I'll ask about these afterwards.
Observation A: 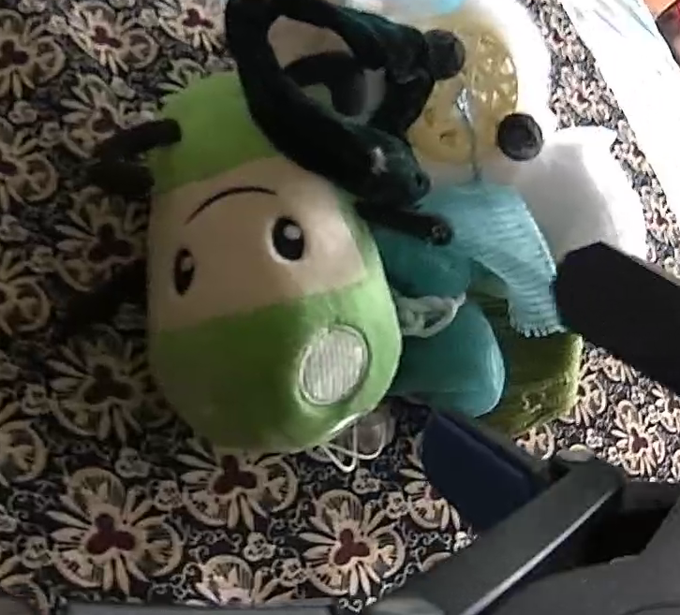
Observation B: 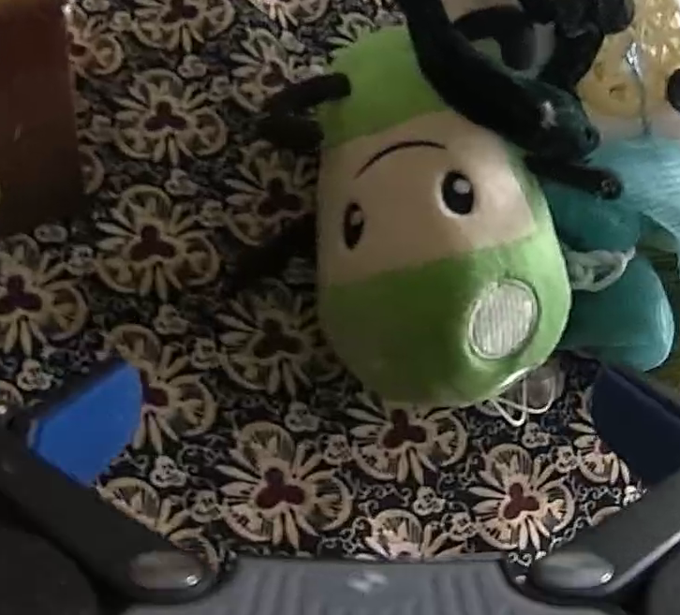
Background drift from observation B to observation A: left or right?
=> left
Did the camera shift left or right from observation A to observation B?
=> left
